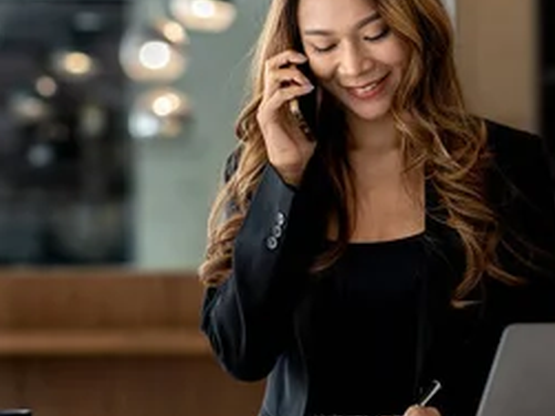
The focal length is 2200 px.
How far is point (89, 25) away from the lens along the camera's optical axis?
27.0 feet

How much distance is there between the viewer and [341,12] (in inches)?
122

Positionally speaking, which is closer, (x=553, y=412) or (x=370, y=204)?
(x=553, y=412)

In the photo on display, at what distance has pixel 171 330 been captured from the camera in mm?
6143

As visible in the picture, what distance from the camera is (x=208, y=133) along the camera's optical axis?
793cm

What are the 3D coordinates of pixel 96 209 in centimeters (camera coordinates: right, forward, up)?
(-67, 810, 0)

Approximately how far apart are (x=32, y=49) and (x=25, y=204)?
613mm

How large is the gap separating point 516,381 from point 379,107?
3.43 ft

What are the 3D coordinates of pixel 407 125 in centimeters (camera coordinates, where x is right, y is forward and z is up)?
(19, 313, 12)

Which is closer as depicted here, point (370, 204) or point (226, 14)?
point (370, 204)

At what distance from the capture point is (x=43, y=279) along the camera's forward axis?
6297mm

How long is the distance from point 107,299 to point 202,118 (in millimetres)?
1810

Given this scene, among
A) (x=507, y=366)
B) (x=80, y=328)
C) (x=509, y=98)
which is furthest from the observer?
(x=509, y=98)

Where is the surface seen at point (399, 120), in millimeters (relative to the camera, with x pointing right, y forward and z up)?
(173, 3131, 124)

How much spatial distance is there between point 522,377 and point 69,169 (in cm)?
633

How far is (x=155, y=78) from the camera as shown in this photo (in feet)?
26.6

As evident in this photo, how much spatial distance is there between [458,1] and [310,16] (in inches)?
166

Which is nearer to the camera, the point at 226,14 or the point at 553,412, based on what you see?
the point at 553,412

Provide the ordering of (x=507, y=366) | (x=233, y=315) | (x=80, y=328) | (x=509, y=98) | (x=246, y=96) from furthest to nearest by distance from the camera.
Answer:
1. (x=509, y=98)
2. (x=80, y=328)
3. (x=246, y=96)
4. (x=233, y=315)
5. (x=507, y=366)

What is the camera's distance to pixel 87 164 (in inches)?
327

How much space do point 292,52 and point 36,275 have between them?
10.9ft

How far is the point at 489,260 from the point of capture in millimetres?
3060

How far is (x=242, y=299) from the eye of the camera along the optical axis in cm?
299
